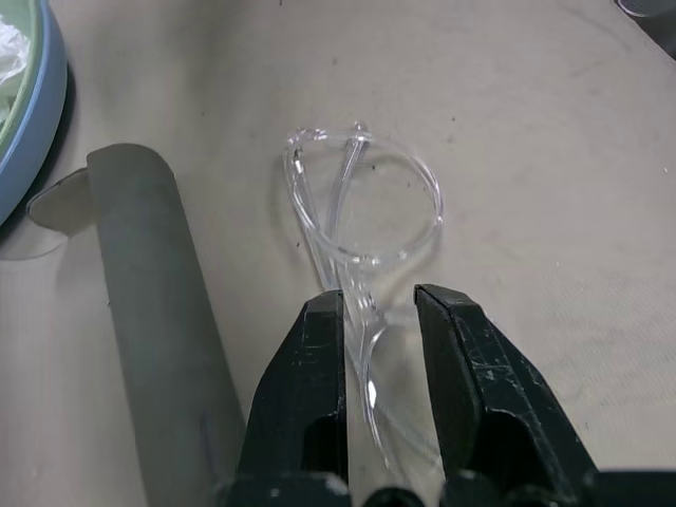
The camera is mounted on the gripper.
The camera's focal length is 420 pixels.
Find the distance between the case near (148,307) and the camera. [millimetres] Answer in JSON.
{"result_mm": 116}
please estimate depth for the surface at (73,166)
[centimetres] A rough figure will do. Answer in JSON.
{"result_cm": 18}
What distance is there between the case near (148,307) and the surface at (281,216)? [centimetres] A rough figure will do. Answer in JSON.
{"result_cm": 5}
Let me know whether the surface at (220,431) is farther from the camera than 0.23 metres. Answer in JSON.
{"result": false}
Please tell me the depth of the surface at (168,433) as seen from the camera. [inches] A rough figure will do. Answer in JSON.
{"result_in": 4}
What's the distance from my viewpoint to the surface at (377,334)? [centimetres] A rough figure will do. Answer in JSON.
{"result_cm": 12}
